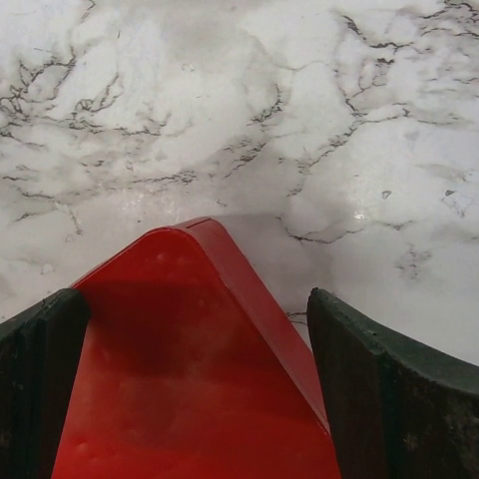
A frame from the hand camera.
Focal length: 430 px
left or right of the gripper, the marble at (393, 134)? right
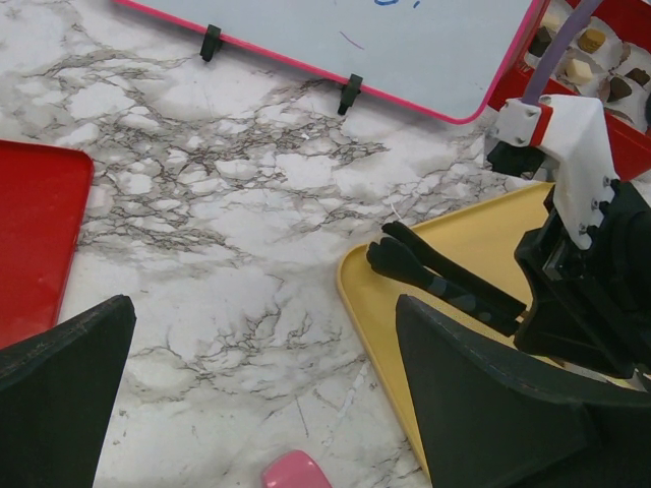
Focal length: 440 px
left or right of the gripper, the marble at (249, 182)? left
